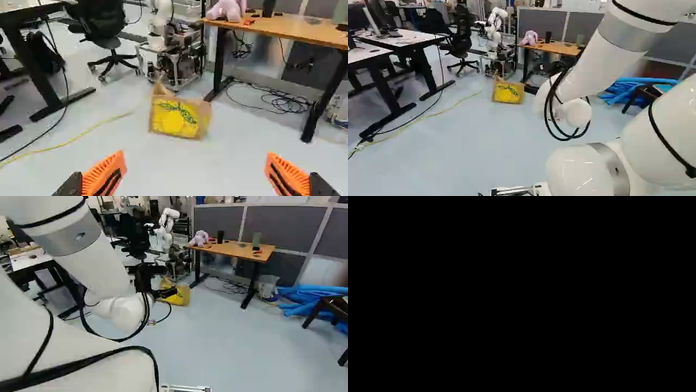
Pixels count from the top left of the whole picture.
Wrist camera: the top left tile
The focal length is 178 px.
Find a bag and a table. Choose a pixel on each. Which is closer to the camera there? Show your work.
Bag: pixel (178, 118), depth ≈ 128.7 cm
Table: pixel (297, 28), depth ≈ 110.6 cm
Depths: 110.6 < 128.7
Closer to the camera: table
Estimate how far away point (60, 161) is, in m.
1.180
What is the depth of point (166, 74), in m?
1.816
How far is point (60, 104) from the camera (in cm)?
157.8
